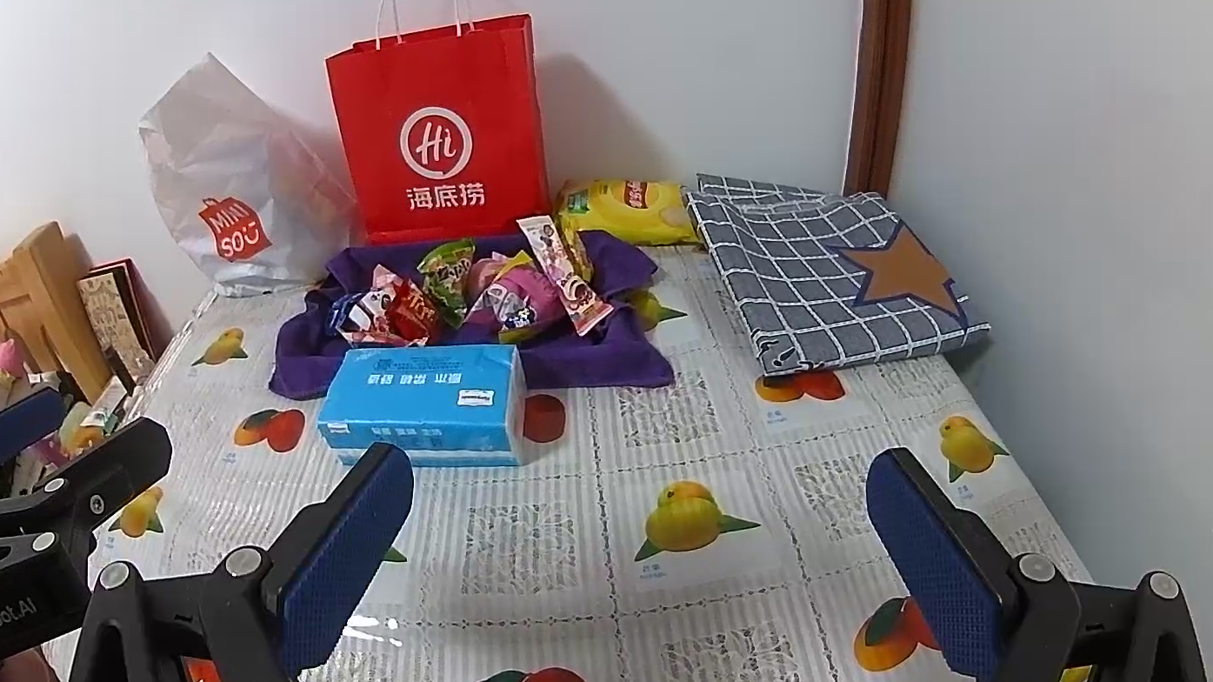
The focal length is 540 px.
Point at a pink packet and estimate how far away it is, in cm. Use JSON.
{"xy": [583, 306], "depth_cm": 47.8}
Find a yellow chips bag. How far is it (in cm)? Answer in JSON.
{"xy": [641, 212], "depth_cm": 64.0}
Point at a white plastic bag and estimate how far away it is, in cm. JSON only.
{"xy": [240, 192], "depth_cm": 47.4}
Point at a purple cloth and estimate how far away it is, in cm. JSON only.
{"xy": [612, 354], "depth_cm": 44.5}
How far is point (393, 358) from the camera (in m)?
0.396
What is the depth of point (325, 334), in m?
0.490
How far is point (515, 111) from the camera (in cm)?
52.3
